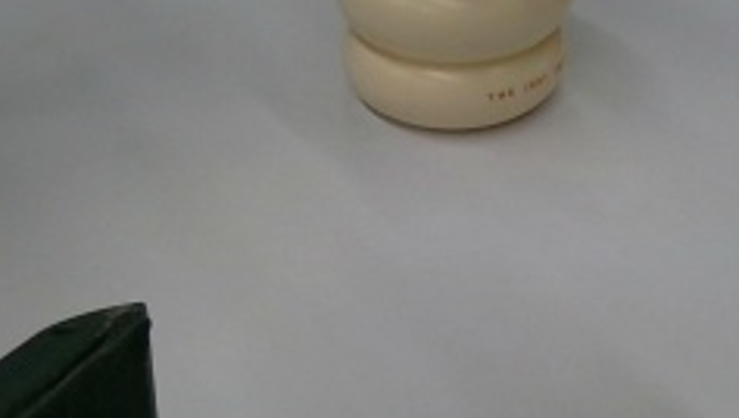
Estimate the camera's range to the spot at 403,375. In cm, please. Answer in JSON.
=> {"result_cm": 20.8}
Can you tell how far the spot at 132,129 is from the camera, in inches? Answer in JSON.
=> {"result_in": 12.8}
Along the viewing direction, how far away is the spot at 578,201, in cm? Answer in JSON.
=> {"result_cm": 26.1}
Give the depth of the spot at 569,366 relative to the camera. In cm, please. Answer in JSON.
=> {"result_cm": 20.4}
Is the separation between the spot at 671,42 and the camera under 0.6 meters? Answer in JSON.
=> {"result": true}
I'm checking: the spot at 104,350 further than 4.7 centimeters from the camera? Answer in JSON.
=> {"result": true}
